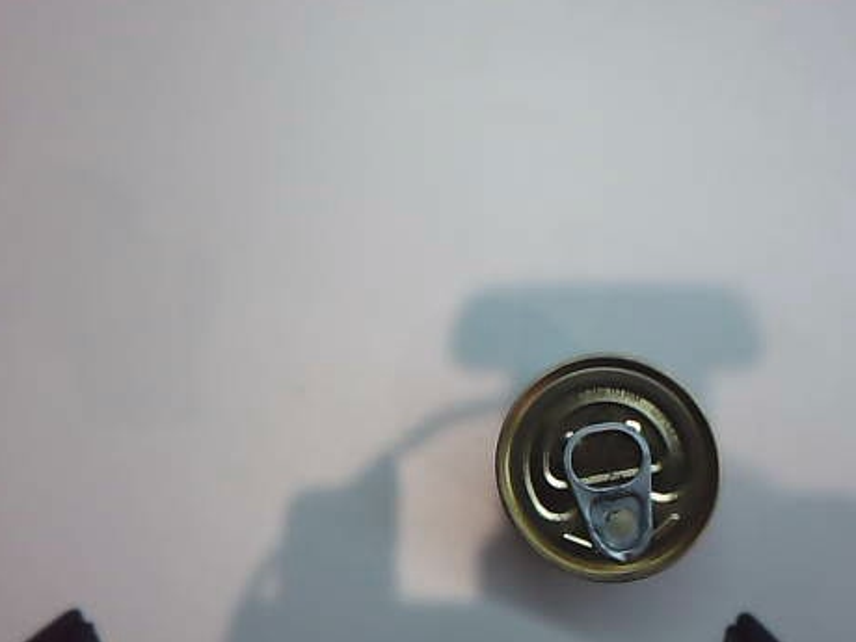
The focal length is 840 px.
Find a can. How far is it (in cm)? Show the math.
Pixel: (605, 447)
Edges: (528, 389), (688, 548)
Span in pixels = √((688 − 528)² + (548 − 389)²) = 226 px
Real span ≈ 5.3 cm
Depth = focal length × real span ÷ span in pixels = 840 × 5.3 ÷ 226 = 19.7 cm
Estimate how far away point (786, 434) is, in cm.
24.0
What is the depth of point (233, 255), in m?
0.254
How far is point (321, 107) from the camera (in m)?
0.262
